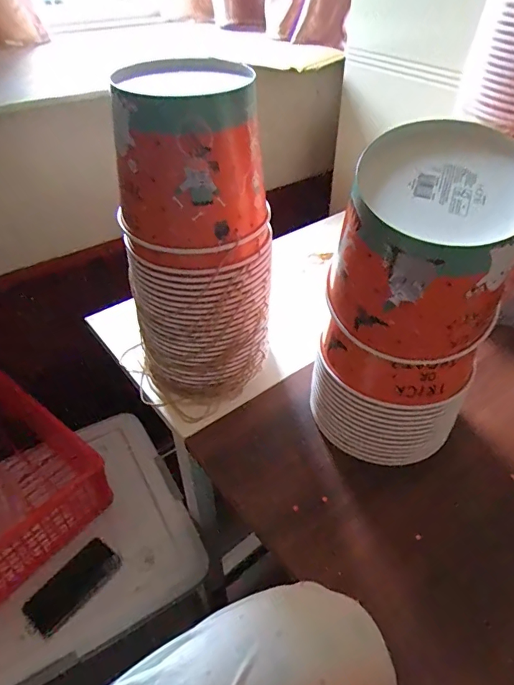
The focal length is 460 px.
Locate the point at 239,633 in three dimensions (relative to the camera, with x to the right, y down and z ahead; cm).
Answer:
(-1.2, 20.0, 31.3)

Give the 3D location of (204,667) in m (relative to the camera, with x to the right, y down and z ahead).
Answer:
(-0.036, 0.223, 0.312)

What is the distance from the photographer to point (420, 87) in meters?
1.088

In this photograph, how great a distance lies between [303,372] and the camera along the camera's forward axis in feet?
1.997

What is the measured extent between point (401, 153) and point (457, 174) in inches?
1.83

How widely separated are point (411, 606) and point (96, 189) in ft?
3.197

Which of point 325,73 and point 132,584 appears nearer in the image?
point 132,584

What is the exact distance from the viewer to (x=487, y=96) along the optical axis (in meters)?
0.536

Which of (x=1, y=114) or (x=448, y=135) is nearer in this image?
(x=448, y=135)

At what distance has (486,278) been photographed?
0.327 metres

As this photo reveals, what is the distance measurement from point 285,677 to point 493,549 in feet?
0.811

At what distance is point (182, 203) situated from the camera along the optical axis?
419mm

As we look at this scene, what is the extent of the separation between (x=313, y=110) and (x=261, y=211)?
661 mm

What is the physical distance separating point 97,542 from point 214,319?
1.923ft

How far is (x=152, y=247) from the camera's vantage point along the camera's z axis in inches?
17.67

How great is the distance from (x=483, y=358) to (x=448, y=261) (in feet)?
1.190

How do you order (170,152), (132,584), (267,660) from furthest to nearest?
(132,584) > (170,152) > (267,660)

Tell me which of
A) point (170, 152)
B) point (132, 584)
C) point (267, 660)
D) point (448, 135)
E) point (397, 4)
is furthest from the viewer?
point (397, 4)

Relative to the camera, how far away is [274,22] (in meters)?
1.240

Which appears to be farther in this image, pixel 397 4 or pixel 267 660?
pixel 397 4

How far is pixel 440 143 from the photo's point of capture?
0.363 m

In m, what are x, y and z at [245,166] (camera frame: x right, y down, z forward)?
(-0.011, -0.164, 0.425)

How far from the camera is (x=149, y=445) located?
43.49 inches
